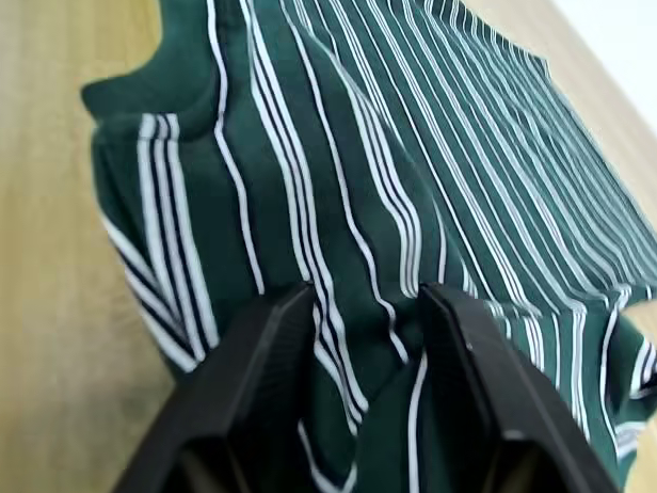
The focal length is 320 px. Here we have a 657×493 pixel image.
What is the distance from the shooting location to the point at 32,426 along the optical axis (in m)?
0.07

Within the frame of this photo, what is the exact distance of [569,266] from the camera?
0.18m

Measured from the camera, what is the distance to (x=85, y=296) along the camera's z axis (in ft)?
0.28

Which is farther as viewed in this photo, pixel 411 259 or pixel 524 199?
pixel 524 199

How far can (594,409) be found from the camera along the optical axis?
143mm

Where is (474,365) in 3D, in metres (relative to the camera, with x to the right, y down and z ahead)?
(0.027, 0.022, 0.059)

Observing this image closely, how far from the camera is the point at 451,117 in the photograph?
8.11 inches

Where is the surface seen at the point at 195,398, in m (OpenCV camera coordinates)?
(-0.024, 0.028, 0.057)

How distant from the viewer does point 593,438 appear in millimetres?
136

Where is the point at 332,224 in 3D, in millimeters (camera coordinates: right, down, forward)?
(1, -8, 116)

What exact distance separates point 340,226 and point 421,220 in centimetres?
3.5

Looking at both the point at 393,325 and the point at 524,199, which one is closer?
the point at 393,325

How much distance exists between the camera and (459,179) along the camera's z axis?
7.10 inches

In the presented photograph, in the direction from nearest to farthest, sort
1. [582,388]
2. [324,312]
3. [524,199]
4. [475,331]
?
1. [475,331]
2. [324,312]
3. [582,388]
4. [524,199]

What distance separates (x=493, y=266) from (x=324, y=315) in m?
0.10

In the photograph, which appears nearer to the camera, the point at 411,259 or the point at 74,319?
the point at 74,319

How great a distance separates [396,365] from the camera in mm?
97

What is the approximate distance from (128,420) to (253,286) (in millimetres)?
44

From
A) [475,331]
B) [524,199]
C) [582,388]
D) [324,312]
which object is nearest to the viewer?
[475,331]

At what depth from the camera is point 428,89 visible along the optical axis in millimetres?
208

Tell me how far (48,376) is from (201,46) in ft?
0.41

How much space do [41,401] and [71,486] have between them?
21 mm

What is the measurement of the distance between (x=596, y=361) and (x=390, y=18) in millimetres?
243
